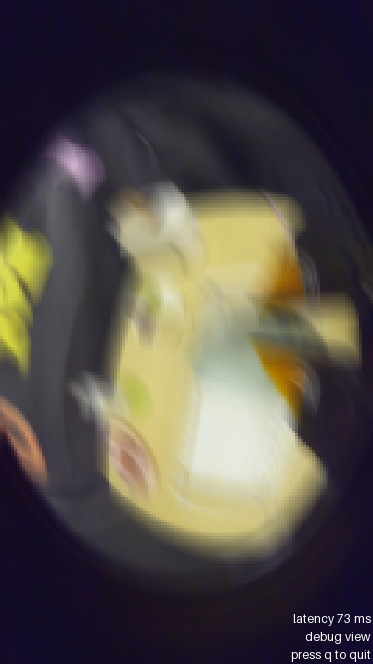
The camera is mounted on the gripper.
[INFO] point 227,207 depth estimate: 0.444 metres
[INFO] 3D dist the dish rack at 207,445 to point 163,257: 0.466 metres
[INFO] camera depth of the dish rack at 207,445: 0.288 metres
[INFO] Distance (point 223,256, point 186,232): 0.128 metres
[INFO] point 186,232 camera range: 0.352 metres
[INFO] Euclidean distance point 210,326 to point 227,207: 0.425 metres
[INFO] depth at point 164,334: 0.410 metres
